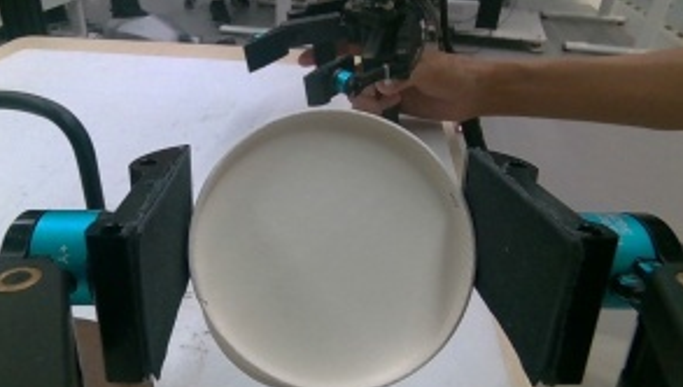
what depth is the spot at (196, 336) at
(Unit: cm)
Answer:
Its depth is about 24.4cm.
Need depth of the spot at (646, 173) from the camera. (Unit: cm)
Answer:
It's roughly 182.9cm from the lens.
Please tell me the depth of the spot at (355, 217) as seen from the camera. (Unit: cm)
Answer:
It's 8.5cm away.
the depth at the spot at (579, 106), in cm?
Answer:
Roughly 42.7cm.
